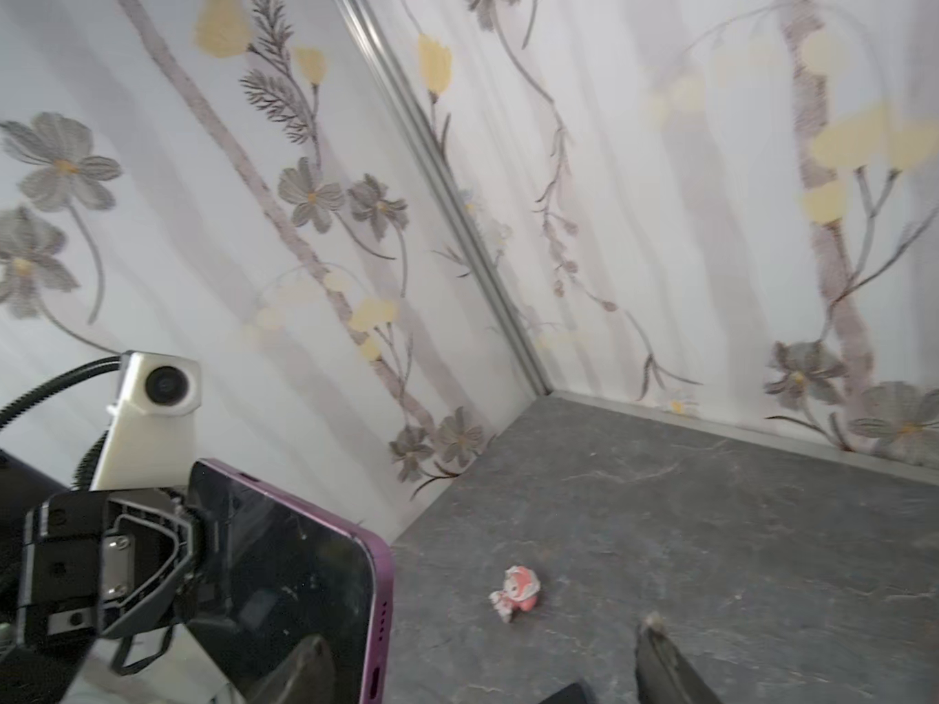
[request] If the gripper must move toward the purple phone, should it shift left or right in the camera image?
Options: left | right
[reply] left
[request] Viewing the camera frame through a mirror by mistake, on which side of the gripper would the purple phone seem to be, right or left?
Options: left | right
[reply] right
